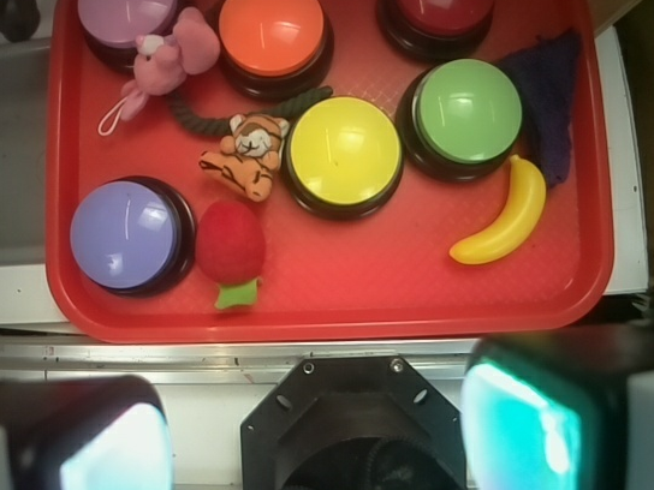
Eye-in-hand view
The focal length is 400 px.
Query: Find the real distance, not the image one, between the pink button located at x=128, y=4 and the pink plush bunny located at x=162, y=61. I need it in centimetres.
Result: 6.0
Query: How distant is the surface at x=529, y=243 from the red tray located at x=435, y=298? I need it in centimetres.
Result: 8.6
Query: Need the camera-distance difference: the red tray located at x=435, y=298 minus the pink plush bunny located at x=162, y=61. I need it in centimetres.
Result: 5.1
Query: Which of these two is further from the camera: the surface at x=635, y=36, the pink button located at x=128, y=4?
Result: surface at x=635, y=36
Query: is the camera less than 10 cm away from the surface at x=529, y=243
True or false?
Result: false
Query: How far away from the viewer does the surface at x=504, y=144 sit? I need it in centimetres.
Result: 27.3
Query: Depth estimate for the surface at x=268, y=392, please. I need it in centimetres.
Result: 29.1
